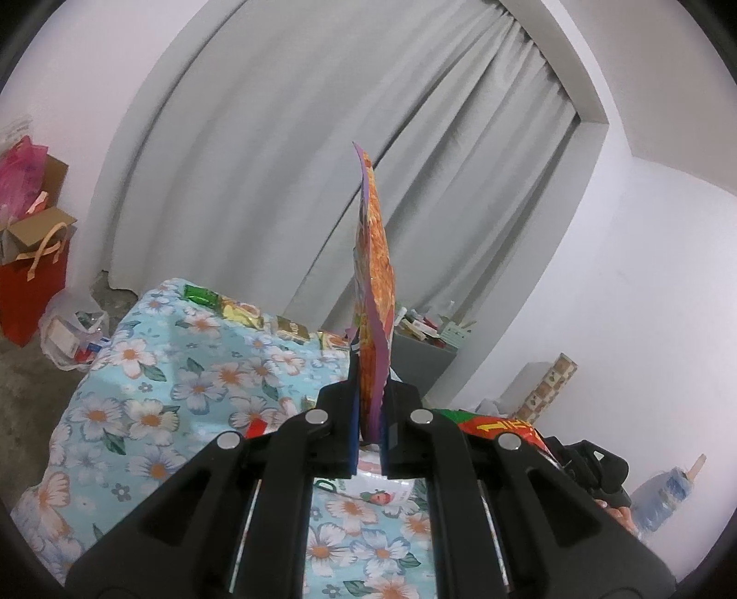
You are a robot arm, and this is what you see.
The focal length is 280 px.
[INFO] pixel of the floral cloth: (151, 391)
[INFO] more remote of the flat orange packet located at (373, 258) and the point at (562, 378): the point at (562, 378)
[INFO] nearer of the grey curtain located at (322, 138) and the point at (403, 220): the grey curtain located at (322, 138)
